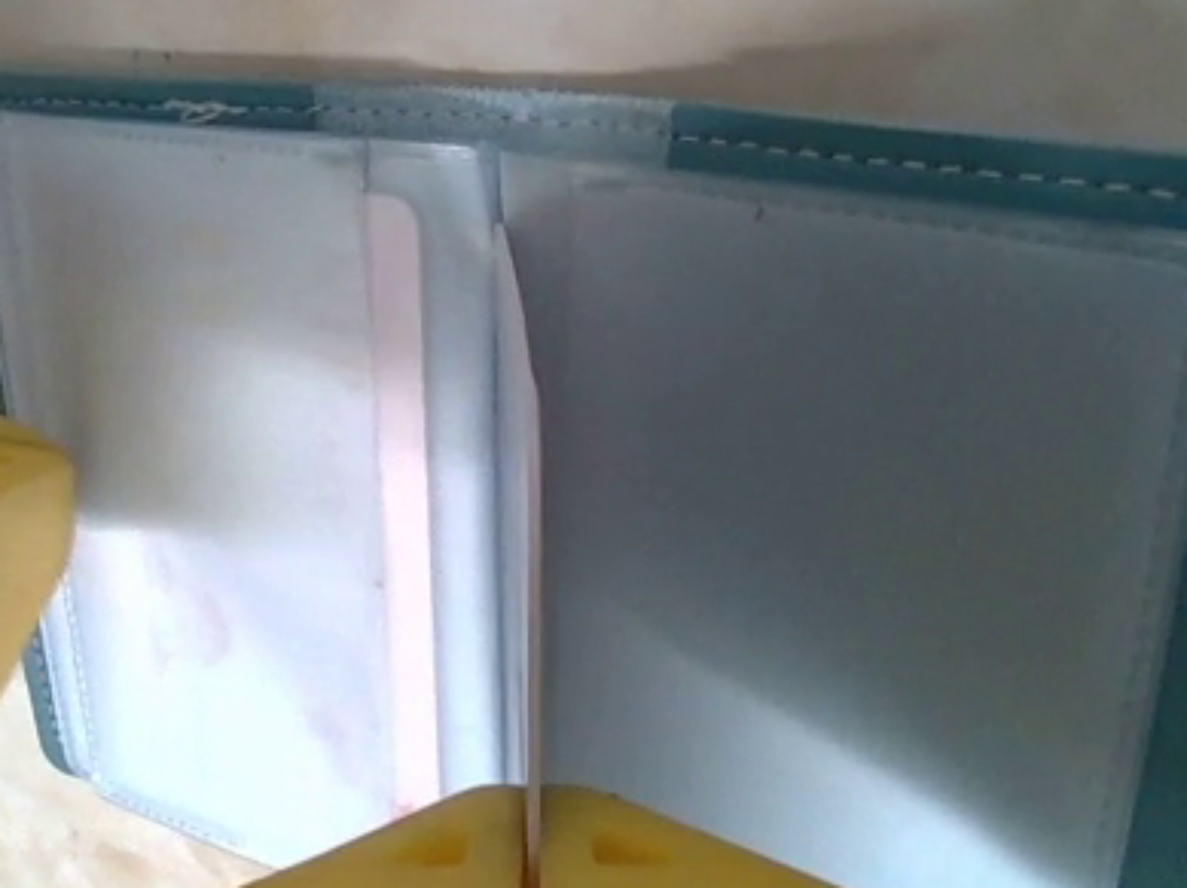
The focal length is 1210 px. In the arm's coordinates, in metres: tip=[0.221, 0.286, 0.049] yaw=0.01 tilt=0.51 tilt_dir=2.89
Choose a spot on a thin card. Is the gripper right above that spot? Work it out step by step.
Thin card: at (523, 532)
Spot straight below the gripper: (696, 640)
Error right in the picture ≈ -0.019 m
Error up in the picture ≈ 0.008 m
Picture right, in the arm's axes = (cos(yaw), sin(yaw)) = (cos(0.01), sin(0.01)) = (1.000, 0.010)
Picture up, in the arm's axes = (-sin(yaw), cos(yaw)) = (-0.010, 1.000)
Move = error right × picture right + error up × picture up = -0.019 × (1.000, 0.010) + 0.008 × (-0.010, 1.000) = (-0.019, 0.008) m
Target = tip + move = (0.221, 0.286) + (-0.019, 0.008) = (0.202, 0.294) m
Distance to move = √((-0.019)² + 0.008²) = 0.021 m
Lined up (within 0.02 m)? 0.021 ≥ 0.02, so no
